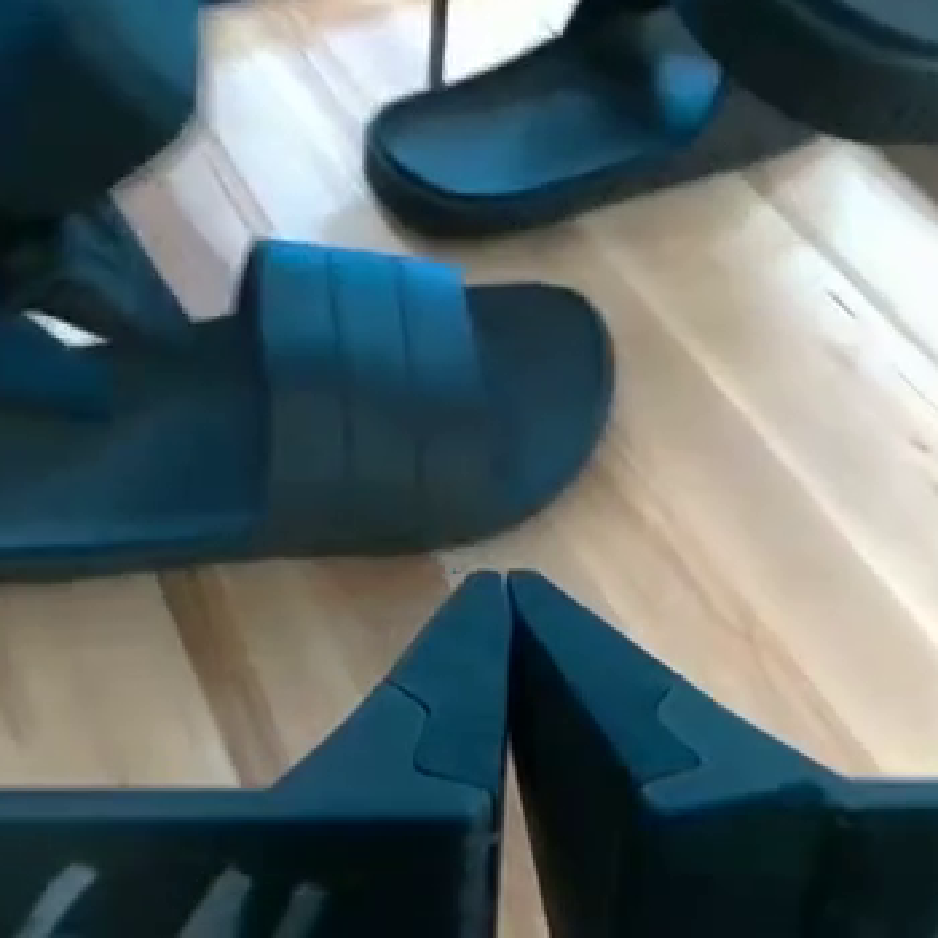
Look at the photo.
Q1. To push the black slide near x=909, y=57 out of the shot without it ever being centred, should the camera turn right or left?
(a) right
(b) left
A1. b

Q2. Which side of the image centre is crowded by the black slide, left or right?
(a) left
(b) right
A2. b

